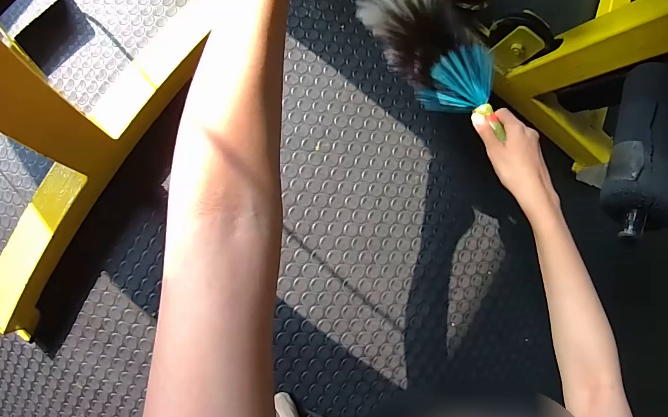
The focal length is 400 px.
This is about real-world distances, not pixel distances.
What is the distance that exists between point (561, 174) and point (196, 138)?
2.277ft

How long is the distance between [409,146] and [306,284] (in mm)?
253

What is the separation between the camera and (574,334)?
0.305m

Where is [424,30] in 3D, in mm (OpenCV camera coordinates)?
(100, -201, 408)

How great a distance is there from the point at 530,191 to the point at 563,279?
92mm

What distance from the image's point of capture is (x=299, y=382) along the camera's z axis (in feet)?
1.726

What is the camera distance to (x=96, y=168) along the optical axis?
1.451ft

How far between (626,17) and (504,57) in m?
0.219

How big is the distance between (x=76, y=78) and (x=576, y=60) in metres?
0.743

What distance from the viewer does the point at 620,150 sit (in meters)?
0.338

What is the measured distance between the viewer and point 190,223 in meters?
0.191

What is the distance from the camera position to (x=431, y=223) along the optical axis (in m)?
0.582

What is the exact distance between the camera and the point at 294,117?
55.9cm

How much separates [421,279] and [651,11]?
47.9 cm

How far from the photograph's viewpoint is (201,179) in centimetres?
19.2

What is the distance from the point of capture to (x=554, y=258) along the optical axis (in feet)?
1.066

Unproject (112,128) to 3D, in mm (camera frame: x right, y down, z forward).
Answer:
(-285, -89, 443)

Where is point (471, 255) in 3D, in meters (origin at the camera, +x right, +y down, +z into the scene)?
(0.209, 0.077, 0.589)
